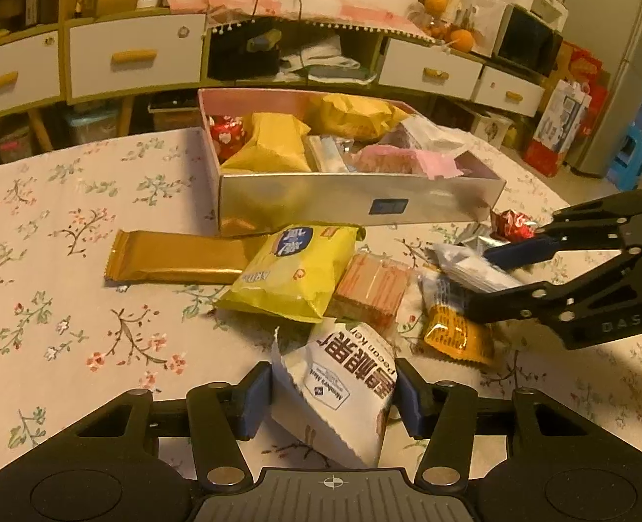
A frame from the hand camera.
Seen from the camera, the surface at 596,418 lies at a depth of 0.175 m.
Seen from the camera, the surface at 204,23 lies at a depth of 0.784 m.
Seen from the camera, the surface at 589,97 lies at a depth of 1.210 m.
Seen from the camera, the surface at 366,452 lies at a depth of 0.111 m.
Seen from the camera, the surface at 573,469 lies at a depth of 0.049 m.
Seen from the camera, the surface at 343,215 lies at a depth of 0.265 m.
